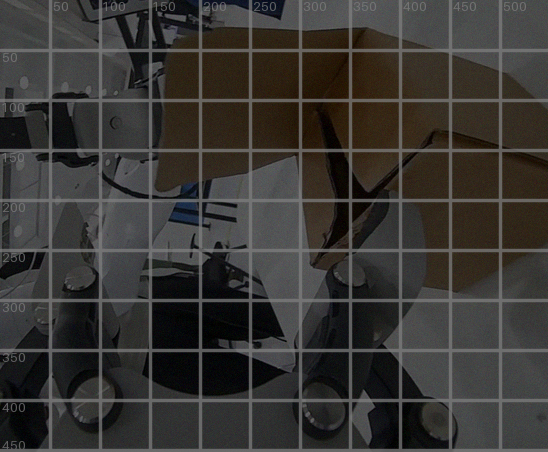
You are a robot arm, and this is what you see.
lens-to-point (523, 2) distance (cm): 15.0
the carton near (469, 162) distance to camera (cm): 10.3
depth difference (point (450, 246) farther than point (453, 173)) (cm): 3.5
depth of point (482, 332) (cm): 16.2
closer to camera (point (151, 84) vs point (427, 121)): point (427, 121)
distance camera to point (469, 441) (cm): 15.9
